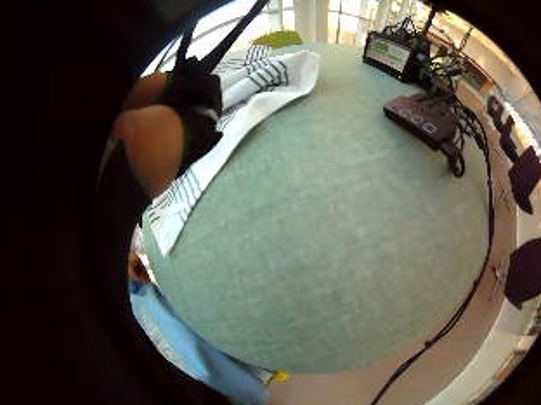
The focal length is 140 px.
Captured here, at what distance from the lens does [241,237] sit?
0.432ft

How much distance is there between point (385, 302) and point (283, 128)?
0.683 ft

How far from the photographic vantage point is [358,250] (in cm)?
9.4

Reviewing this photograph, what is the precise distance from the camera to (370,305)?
7.6 centimetres

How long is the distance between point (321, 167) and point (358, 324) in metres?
0.15

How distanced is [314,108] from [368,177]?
117 mm

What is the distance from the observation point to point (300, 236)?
11.4 centimetres

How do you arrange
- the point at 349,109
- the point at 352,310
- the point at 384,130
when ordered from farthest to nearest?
the point at 349,109, the point at 384,130, the point at 352,310

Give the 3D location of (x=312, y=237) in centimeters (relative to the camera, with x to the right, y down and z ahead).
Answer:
(3.4, 2.9, 11.0)

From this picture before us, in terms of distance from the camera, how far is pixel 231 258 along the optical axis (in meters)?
0.13

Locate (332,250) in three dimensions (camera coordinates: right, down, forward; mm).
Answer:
(47, 39, 102)

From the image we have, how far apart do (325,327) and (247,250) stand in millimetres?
100

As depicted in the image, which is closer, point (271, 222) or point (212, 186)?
point (271, 222)

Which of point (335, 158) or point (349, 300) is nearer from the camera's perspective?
point (349, 300)

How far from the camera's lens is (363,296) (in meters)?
0.08

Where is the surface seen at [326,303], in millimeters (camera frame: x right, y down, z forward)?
(40, 85, 92)

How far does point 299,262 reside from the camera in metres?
0.11

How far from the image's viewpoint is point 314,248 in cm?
10.7

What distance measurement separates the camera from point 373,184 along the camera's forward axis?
0.333 feet

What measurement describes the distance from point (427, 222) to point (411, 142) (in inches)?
3.72

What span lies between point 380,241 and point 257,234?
0.351ft

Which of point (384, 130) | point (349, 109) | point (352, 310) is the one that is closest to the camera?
point (352, 310)
